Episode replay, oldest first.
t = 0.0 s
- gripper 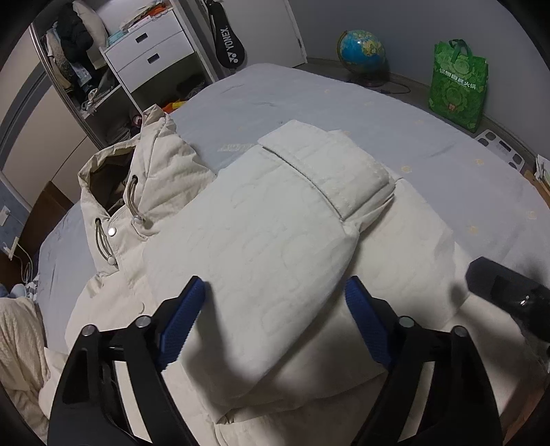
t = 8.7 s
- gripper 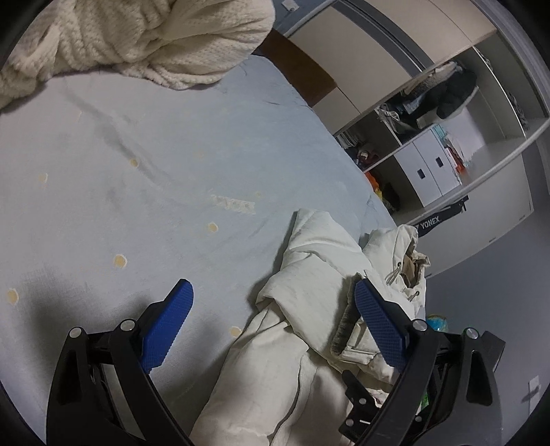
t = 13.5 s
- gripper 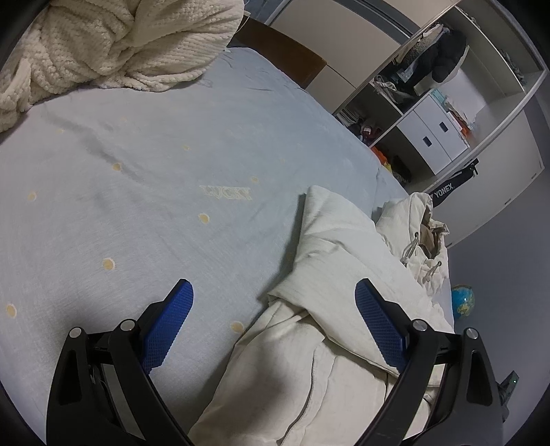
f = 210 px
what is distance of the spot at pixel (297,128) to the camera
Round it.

Looks like 22 inches.

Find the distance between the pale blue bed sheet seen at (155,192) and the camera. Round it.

Roughly 8 inches.

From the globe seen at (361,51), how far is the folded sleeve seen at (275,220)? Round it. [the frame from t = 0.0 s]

51 inches or so.

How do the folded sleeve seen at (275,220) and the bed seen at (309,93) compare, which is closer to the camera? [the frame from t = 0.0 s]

That would be the folded sleeve.

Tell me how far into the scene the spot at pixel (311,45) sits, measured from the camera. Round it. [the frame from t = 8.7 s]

About 46 inches.

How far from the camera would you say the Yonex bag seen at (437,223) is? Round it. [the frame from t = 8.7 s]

Around 67 inches.

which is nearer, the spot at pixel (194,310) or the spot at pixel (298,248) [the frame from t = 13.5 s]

Pretty sure it's the spot at pixel (194,310).

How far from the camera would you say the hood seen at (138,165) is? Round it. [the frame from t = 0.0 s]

About 9 inches.

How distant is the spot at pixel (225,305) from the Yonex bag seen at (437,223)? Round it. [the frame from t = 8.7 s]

Around 89 inches, point to point.

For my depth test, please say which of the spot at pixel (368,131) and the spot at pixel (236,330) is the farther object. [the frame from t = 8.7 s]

The spot at pixel (368,131), by depth.

